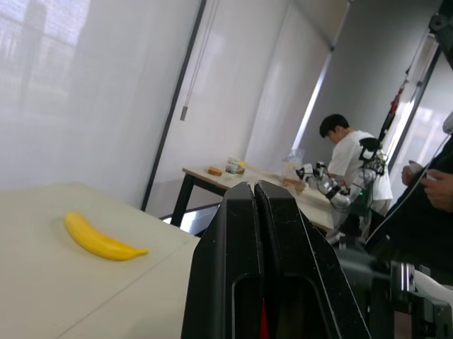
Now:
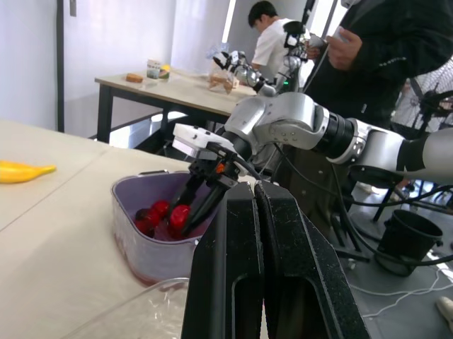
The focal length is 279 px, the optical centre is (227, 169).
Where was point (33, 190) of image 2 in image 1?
[128, 270]
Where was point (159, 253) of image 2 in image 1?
out of view
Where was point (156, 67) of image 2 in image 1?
[235, 164]
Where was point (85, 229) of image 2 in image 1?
[169, 322]
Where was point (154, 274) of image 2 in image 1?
out of view
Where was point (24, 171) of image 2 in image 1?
[124, 250]
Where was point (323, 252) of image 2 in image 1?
on the gripper
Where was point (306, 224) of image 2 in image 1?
on the gripper
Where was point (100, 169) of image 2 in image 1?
[183, 259]
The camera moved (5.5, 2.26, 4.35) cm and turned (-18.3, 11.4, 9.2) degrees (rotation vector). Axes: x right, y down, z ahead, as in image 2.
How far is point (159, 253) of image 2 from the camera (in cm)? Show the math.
Same point in image 1: out of view, so can't triangulate
Depth by eye ≈ 29.8 cm
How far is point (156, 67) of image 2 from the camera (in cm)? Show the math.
Same point in image 1: (235, 164)
Lens distortion: small
Corrected for the turn = (235, 164) rotated by (18.3, -11.4, -9.2) degrees = (169, 74)
Disparity in x = 169 - 156 = 13 px
Pixels from centre = 169 - 227 = -58 px
Depth = (focal length * move right - pixels from centre * move ahead) / disparity = (279 * 5.5 - (-58) * 4.35) / 13 = (1534.5 - (-252.3)) / 13 = 1786.8 / 13 = 137.4 cm
